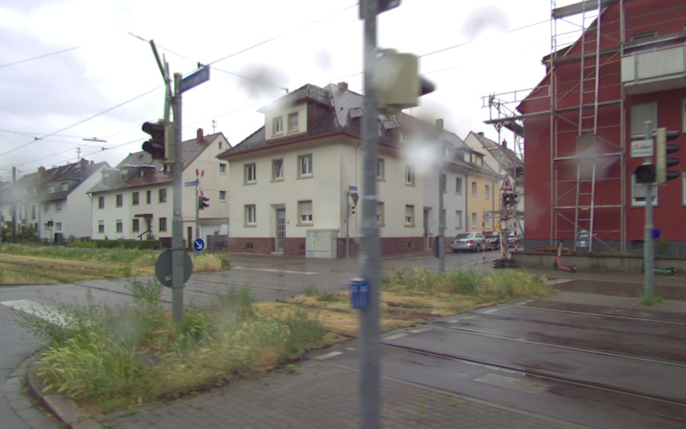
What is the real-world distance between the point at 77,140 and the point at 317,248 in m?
20.5

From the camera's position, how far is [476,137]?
180 ft

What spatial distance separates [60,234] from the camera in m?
66.2

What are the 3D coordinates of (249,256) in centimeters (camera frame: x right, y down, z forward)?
(-635, 277, 3227)

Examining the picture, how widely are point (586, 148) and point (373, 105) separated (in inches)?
699

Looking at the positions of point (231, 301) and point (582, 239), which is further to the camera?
point (582, 239)

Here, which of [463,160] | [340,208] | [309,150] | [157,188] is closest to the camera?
[340,208]

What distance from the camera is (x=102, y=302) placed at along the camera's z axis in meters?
10.2

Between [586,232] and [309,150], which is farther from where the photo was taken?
[309,150]

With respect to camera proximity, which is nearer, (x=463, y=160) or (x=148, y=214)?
(x=463, y=160)

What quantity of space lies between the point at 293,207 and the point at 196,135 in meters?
25.5

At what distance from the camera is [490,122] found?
21.6m

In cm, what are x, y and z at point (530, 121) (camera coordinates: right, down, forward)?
(846, -408, 2141)

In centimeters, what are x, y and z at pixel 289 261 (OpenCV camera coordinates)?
(-299, 259, 2666)

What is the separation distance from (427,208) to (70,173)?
6243 centimetres

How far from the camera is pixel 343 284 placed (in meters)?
14.0

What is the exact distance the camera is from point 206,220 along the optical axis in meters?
47.5

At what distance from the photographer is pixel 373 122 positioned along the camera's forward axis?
3.30m

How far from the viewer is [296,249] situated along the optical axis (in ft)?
95.3

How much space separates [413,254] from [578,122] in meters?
15.0

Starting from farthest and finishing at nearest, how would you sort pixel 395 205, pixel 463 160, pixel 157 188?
pixel 157 188, pixel 463 160, pixel 395 205

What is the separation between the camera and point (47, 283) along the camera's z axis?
14870 mm

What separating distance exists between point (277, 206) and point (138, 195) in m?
26.4
